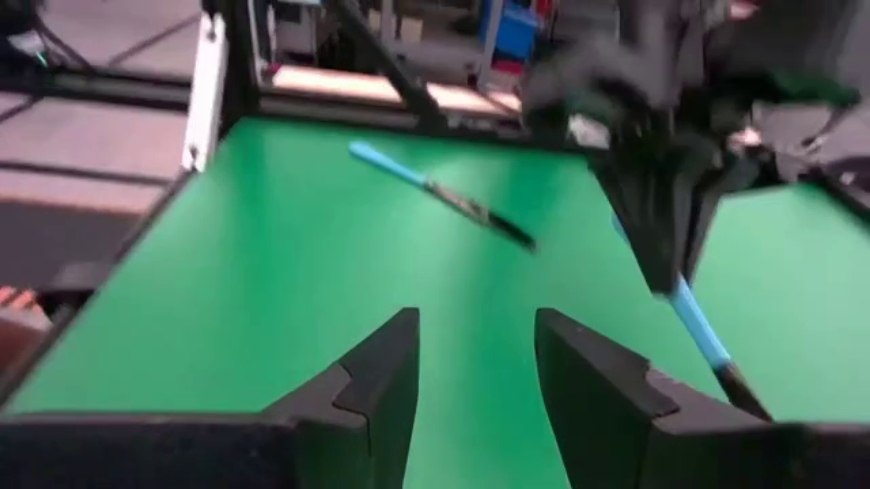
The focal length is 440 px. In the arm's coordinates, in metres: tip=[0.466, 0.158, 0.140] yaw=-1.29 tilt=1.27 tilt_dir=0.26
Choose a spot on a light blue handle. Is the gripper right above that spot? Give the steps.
Light blue handle: at (363, 151)
Going straight down, the gripper lands: below the image
Offset right in the image ≈ -0.082 m
Offset up in the image ≈ 0.356 m
Image right, in the arm's axes = (cos(yaw), sin(yaw)) = (cos(-1.29), sin(-1.29)) = (0.277, -0.961)
Image up, in the arm's axes = (-sin(yaw), cos(yaw)) = (0.961, 0.277)
Move = offset right · image right + offset up · image up = -0.082 · (0.277, -0.961) + 0.356 · (0.961, 0.277) = (0.319, 0.177) m
New position = tip + move = (0.466, 0.158) + (0.319, 0.177) = (0.785, 0.335) m
Distance to move = √(0.319² + 0.177²) = 0.365 m
Lined up (within 0.02 m)? 0.365 ≥ 0.02, so no
